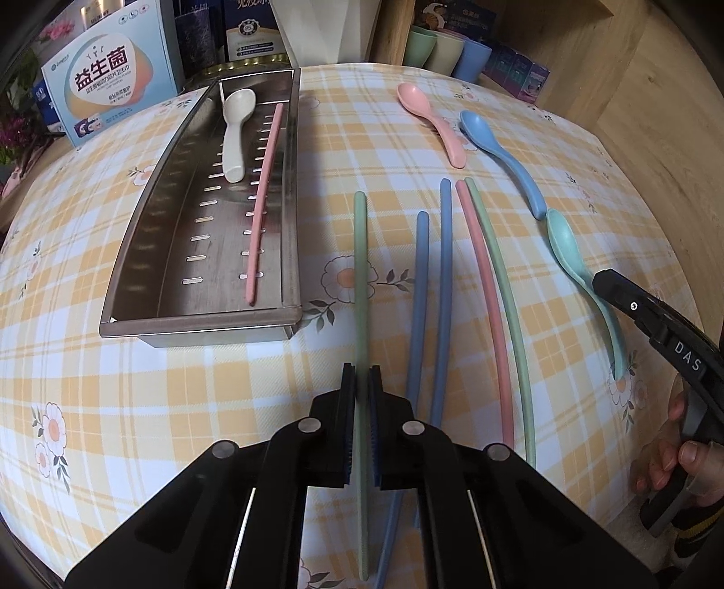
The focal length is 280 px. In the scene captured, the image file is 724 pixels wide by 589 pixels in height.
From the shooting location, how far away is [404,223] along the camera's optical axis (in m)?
0.17

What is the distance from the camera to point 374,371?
0.379 feet

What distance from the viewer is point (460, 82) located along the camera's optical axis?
326 mm

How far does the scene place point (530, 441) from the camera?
12.1 cm

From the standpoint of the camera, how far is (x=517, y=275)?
0.552 feet

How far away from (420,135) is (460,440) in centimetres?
25.4

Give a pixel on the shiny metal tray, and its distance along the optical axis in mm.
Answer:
(135, 280), 110 mm

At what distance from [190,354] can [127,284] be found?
4.9cm

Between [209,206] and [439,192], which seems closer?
[209,206]

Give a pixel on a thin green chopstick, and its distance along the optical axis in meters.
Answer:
(361, 272), 0.155 meters

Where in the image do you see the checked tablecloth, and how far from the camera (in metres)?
(181, 408), 0.111 metres

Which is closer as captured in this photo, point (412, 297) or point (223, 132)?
point (412, 297)

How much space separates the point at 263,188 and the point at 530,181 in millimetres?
220

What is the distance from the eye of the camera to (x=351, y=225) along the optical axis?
0.17 m

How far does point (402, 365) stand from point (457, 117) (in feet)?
0.98

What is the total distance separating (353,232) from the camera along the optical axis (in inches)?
6.57

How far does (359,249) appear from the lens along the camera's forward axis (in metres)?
0.16

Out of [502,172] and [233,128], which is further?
[502,172]

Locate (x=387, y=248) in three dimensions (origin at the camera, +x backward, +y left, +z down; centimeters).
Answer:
(-16.4, -1.6, -3.2)

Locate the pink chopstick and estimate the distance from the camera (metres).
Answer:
(262, 200), 0.168 metres

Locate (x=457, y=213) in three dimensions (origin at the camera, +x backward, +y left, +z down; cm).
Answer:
(-18.6, -7.0, -6.3)
